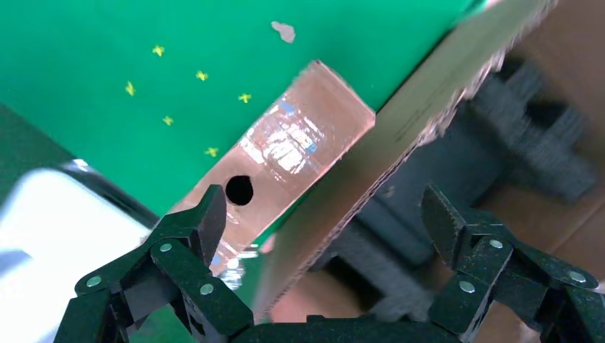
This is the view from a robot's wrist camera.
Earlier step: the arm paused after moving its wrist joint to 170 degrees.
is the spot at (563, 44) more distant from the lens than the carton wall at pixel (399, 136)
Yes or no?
Yes.

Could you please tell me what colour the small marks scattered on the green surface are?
Yellow

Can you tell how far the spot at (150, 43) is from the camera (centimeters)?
39.3 cm.

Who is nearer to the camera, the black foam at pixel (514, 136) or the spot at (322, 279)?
The black foam at pixel (514, 136).

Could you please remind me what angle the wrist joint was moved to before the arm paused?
170 degrees

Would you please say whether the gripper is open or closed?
The gripper is open.

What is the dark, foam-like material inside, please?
A cardboard box

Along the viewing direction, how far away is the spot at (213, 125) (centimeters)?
41.8 cm.

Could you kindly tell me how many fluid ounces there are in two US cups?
16 fluid ounces

